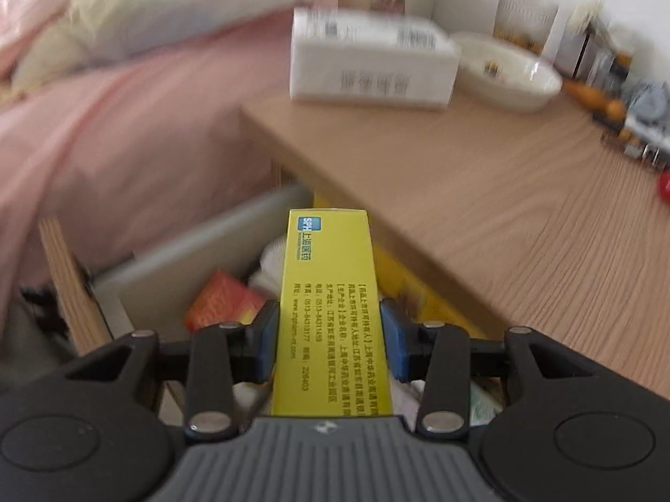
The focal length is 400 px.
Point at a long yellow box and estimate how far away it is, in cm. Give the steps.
Position in the image: (327, 288)
Endpoints: (279, 312), (379, 312)
Span in the image = 379 − 279 = 100 px
Actual span ≈ 3.1 cm
Depth = focal length × actual span ÷ span in the image = 400 × 3.1 ÷ 100 = 12.4 cm
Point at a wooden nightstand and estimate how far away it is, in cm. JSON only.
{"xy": [507, 203], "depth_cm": 24.5}
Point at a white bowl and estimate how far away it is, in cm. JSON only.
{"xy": [507, 71], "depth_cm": 40.1}
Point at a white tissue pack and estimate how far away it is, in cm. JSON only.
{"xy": [371, 64], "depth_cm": 29.1}
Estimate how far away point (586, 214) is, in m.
0.245
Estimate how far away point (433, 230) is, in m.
0.222
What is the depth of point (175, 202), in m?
0.394
